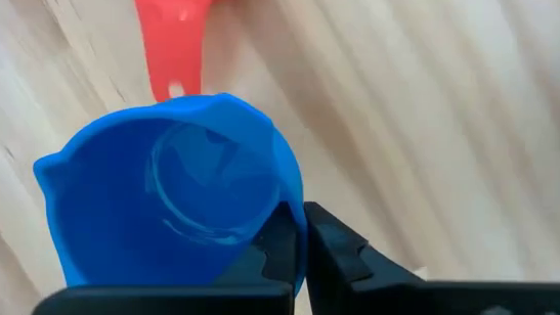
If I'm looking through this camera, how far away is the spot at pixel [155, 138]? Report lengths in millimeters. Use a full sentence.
Measured from the camera, the spot at pixel [155, 138] is 126 millimeters away.

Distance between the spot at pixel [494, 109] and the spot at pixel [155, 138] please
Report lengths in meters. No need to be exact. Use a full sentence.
The actual distance between the spot at pixel [494, 109] and the spot at pixel [155, 138] is close to 0.20 meters.

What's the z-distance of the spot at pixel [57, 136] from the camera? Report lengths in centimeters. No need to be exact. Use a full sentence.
Seen from the camera, the spot at pixel [57, 136] lies at a depth of 24 centimeters.

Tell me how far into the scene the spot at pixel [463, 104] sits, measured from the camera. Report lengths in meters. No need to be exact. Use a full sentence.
From the lens, the spot at pixel [463, 104] is about 0.21 meters away.

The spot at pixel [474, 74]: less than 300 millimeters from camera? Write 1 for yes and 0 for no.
1

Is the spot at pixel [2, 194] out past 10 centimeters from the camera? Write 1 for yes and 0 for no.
1

